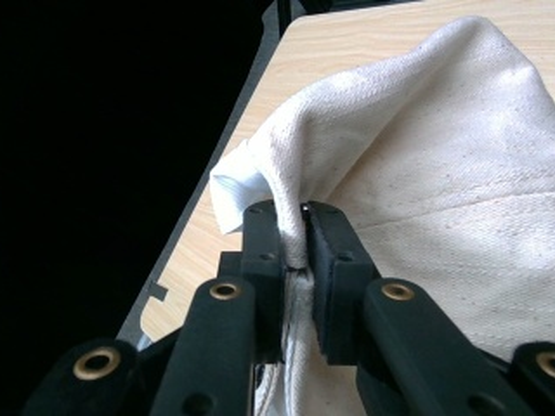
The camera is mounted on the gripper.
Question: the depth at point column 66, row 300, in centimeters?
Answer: around 102.0 centimeters

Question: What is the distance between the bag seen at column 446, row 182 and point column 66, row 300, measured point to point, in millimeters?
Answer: around 1115 millimeters

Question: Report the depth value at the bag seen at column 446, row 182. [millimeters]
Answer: around 164 millimeters

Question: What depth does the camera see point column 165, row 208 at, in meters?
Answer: around 1.210 meters

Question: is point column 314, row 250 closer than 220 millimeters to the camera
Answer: yes

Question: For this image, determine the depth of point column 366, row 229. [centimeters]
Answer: around 17.1 centimeters

